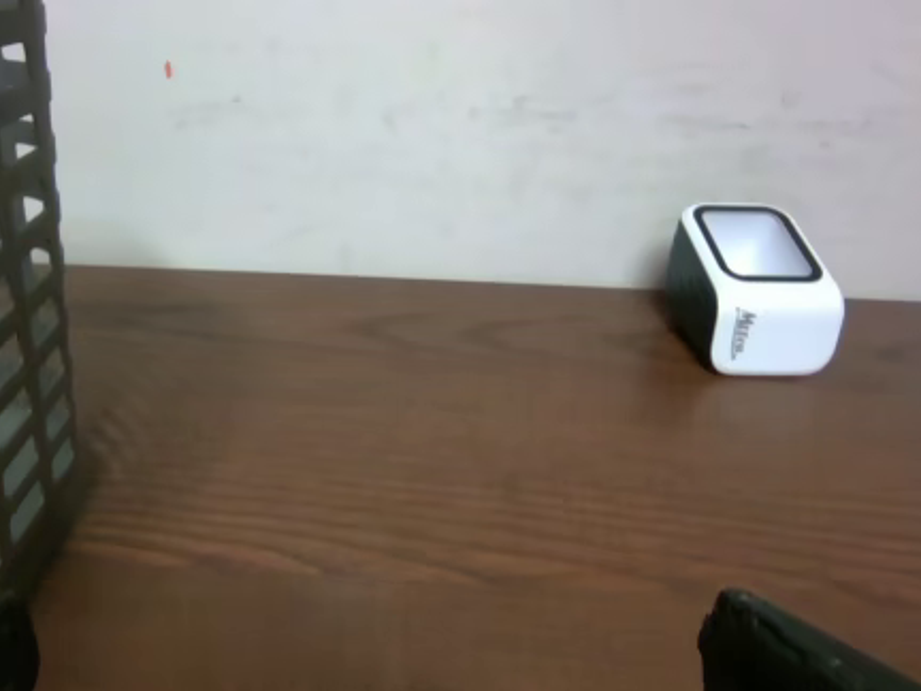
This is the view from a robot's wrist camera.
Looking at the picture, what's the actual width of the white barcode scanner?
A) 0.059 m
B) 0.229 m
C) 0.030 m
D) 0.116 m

D)

